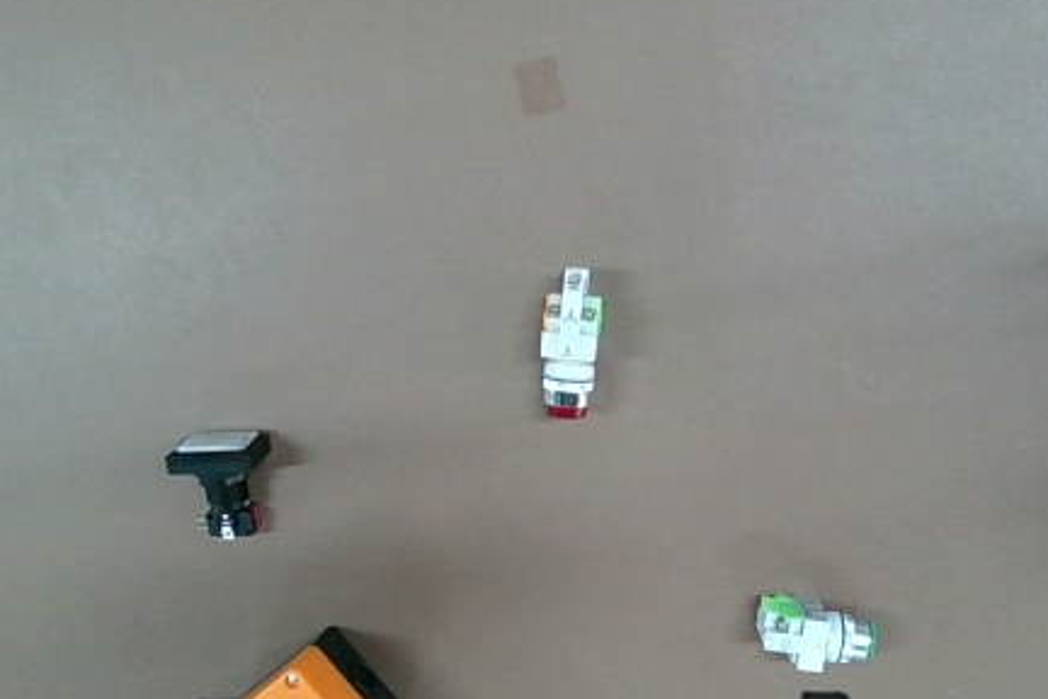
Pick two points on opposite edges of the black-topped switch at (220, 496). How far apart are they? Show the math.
Physical size ≈ 6.3 cm
Edge pixels: (217, 432), (222, 536)
Size in the image = √((222 - 217)² + (536 - 432)²) = 104 px
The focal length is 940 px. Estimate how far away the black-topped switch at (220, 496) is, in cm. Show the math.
Distance = focal length × physical size / size in the image = 940 × 6.3 / 104 = 56.9 cm
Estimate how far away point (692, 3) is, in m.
0.512
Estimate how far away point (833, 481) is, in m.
0.541
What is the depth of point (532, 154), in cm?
52.9
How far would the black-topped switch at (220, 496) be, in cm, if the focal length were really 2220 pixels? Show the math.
Distance = focal length × physical size / size in the image = 2220 × 6.3 / 104 = 134.5 cm
